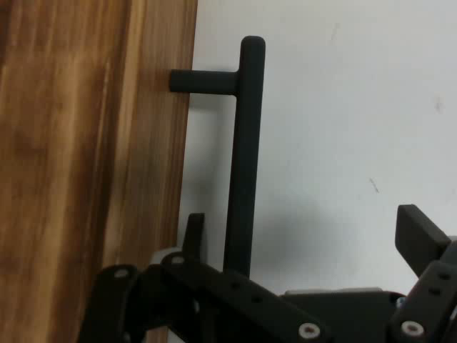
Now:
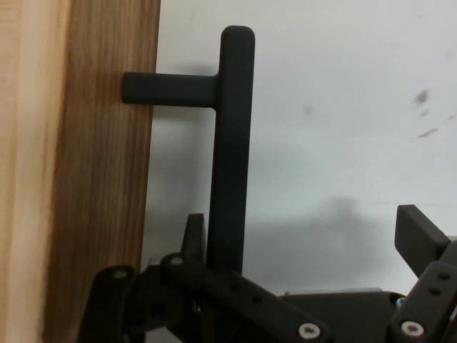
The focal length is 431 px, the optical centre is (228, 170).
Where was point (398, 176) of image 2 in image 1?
out of view
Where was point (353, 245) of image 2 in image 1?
out of view
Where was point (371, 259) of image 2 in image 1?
out of view
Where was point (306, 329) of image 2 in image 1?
on the gripper
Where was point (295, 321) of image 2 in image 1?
on the gripper
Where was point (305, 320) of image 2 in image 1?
on the gripper
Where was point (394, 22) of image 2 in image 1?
out of view
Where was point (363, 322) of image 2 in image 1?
on the gripper
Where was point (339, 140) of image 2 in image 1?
out of view
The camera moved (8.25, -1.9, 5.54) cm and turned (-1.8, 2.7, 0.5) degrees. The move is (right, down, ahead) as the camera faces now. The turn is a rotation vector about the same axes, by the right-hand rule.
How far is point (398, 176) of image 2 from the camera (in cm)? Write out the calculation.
In image 1: out of view, so can't triangulate
Depth by eye ~ 23.2 cm
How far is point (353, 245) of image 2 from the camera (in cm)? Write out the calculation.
In image 1: out of view, so can't triangulate
Depth by eye ~ 23.1 cm
